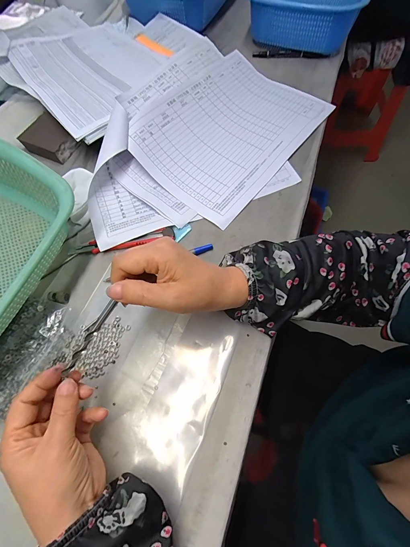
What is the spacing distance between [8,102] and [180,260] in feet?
1.684

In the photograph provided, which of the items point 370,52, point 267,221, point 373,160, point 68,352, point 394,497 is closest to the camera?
point 394,497

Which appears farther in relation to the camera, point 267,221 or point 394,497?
point 267,221

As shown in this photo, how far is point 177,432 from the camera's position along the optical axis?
0.274 m

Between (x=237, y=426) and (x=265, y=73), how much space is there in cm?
56.8

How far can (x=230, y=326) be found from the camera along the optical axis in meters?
0.315

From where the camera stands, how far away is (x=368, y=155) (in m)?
1.265

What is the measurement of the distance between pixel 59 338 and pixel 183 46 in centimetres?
50.7

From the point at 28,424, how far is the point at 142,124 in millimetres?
377

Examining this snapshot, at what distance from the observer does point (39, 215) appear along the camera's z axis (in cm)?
35.8

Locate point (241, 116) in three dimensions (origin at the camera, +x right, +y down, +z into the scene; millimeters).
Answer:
(60, -258, 446)

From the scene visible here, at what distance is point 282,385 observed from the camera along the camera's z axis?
414 millimetres

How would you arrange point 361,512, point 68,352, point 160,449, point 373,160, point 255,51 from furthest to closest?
point 373,160 > point 255,51 > point 68,352 > point 160,449 > point 361,512

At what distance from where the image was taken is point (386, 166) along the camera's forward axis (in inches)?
51.51

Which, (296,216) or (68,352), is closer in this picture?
(68,352)

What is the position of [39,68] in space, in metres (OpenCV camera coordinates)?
(-0.289, -0.359, 0.476)

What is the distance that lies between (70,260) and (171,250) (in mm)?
202

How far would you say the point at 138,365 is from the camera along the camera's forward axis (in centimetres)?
30.4

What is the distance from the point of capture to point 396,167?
131.8cm

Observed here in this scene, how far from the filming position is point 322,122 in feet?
1.424

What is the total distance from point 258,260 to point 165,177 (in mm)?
209

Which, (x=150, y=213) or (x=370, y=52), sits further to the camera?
(x=370, y=52)

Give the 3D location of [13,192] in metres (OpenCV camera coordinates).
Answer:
(-0.252, -0.106, 0.357)
